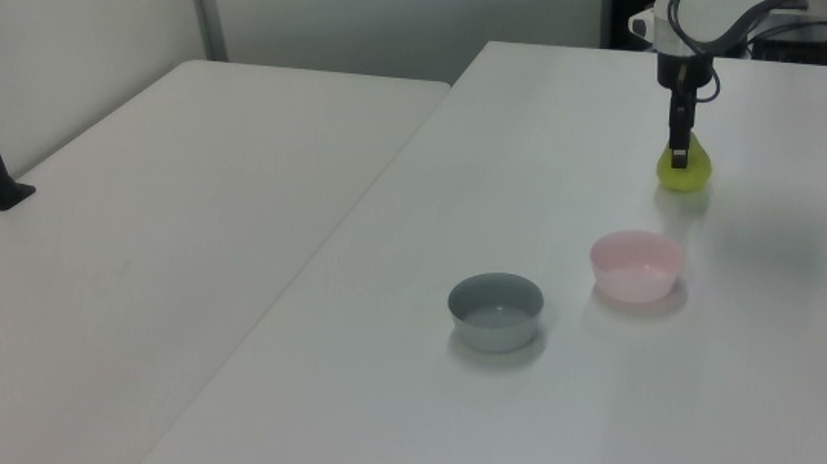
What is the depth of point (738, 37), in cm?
109.3
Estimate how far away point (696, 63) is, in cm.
125.4
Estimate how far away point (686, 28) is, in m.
1.111
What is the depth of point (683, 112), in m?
1.268
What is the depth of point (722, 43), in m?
1.105
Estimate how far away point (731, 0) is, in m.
1.064
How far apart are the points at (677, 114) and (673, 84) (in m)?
0.043
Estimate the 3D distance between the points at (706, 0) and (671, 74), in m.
0.199
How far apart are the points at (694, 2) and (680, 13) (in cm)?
2.4
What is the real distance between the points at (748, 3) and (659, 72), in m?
0.239
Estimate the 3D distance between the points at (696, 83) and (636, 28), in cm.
11.6
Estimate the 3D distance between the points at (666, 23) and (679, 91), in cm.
10.0
